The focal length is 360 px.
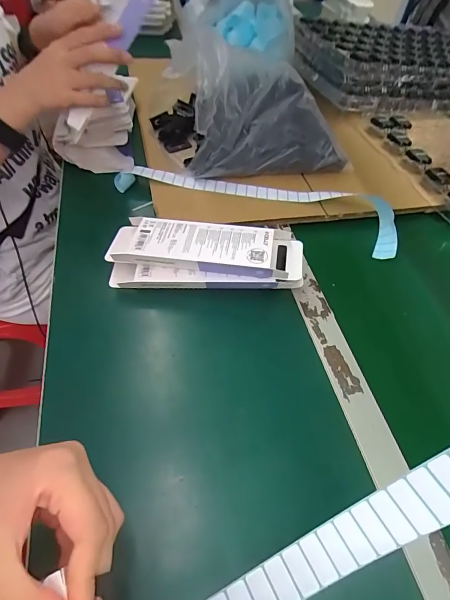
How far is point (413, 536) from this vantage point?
0.219 metres

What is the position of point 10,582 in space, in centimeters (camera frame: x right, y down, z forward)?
(-9.8, 13.0, 16.5)

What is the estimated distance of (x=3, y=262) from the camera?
64.5cm

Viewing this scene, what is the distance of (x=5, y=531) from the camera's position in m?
0.171

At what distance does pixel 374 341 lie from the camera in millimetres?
709

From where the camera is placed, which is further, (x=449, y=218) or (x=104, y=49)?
(x=449, y=218)

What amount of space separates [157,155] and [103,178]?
0.106 metres

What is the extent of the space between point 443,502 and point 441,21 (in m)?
1.456

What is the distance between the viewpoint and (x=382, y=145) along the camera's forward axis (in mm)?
722

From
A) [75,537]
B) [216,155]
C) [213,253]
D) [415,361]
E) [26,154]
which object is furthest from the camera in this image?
[415,361]

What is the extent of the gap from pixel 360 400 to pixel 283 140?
412mm

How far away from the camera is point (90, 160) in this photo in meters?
0.593

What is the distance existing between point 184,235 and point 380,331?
0.460 meters

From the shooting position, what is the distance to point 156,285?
44.2 centimetres

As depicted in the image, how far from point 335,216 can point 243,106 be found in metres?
0.221

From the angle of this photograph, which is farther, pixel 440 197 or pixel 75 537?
pixel 440 197

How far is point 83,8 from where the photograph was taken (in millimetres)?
526

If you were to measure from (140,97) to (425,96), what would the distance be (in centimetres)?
60.4

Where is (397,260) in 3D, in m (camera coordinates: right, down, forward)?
(0.307, -0.071, 0.637)

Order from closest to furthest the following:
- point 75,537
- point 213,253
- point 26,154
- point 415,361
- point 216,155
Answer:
point 75,537 → point 213,253 → point 216,155 → point 26,154 → point 415,361

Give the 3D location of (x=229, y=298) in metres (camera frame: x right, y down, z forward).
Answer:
(0.007, -0.003, 0.463)

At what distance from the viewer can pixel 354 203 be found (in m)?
0.565

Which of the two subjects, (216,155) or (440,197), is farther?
(440,197)
